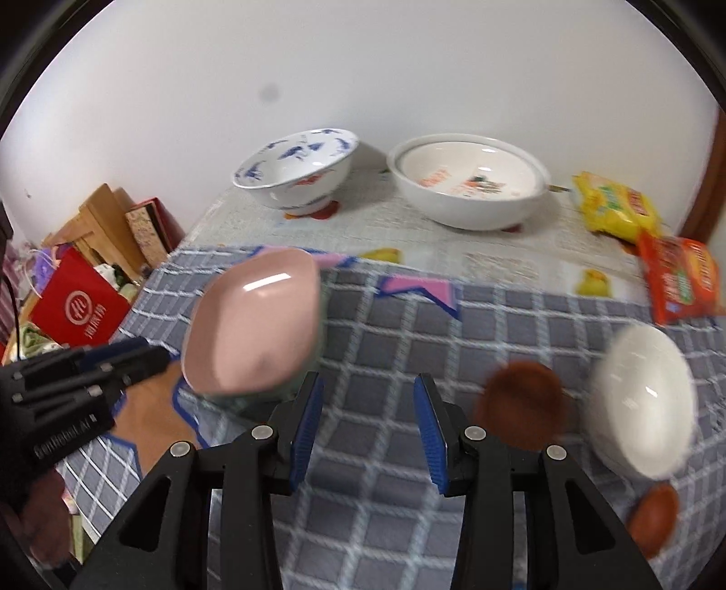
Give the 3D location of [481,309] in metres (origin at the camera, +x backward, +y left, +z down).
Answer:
(-0.243, -0.104, 0.000)

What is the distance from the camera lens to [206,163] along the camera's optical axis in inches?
18.20

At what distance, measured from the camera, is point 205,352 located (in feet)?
0.788

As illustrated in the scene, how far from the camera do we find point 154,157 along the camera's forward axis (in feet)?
1.477

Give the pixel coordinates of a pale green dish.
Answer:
(244, 401)

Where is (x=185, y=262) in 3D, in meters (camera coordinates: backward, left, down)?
(-0.355, 0.279, -0.071)

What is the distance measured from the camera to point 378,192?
1.257 ft

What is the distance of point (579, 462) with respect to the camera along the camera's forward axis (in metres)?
0.148

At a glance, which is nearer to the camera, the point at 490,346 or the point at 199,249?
the point at 490,346

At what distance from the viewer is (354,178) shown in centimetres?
41.6

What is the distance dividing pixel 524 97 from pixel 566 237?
0.707 feet

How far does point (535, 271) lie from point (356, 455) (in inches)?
9.66

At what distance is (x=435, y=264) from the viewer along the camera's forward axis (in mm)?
277

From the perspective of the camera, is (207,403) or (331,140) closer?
(207,403)

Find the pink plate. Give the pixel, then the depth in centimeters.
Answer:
(254, 326), 26.0 centimeters

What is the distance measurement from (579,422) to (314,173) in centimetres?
36.1

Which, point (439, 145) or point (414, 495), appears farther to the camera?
point (439, 145)

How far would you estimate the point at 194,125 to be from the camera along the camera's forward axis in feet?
1.272

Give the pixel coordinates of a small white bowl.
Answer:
(644, 399)

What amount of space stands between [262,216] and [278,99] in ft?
0.685
